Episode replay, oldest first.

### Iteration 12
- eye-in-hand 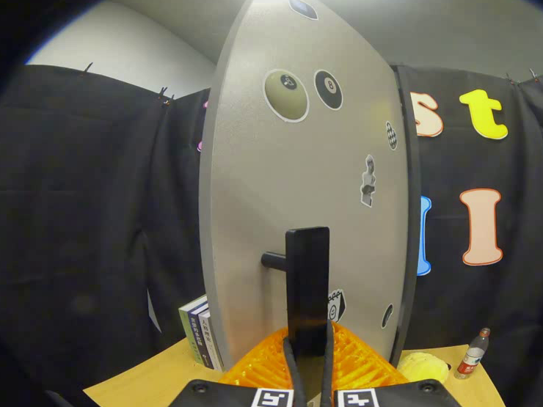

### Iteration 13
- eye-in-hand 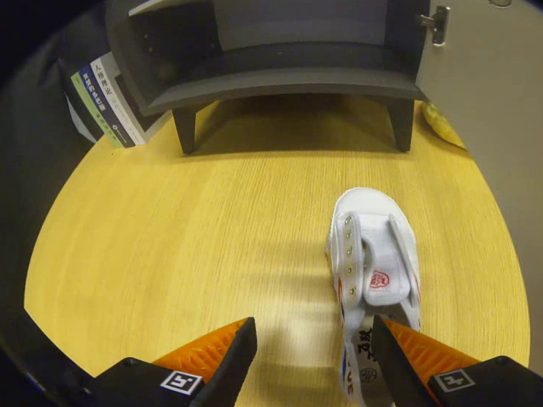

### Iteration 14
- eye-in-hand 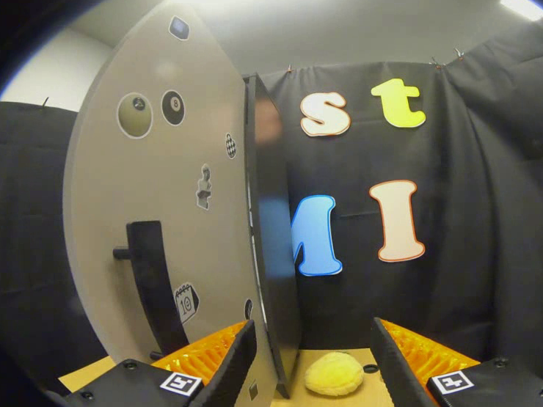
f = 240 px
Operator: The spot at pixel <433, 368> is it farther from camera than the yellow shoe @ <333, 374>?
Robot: No.
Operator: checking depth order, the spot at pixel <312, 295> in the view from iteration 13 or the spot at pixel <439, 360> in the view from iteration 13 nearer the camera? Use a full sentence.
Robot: Between the spot at pixel <439, 360> in the view from iteration 13 and the spot at pixel <312, 295> in the view from iteration 13, the nearer to the camera turns out to be the spot at pixel <439, 360> in the view from iteration 13.
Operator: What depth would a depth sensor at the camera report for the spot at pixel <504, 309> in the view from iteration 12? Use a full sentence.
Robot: The distance from the camera to the spot at pixel <504, 309> in the view from iteration 12 is 422 millimeters.
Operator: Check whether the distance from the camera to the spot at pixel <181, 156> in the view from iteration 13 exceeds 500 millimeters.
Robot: No.
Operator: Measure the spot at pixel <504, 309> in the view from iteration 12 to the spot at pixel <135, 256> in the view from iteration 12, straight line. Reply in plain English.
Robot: Straight-line distance, the spot at pixel <504, 309> in the view from iteration 12 to the spot at pixel <135, 256> in the view from iteration 12: 1340 millimeters.
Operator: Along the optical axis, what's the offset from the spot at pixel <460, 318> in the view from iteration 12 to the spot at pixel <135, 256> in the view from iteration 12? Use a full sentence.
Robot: With the spot at pixel <460, 318> in the view from iteration 12 set to zero depth, the spot at pixel <135, 256> in the view from iteration 12 sits at 289 millimeters.
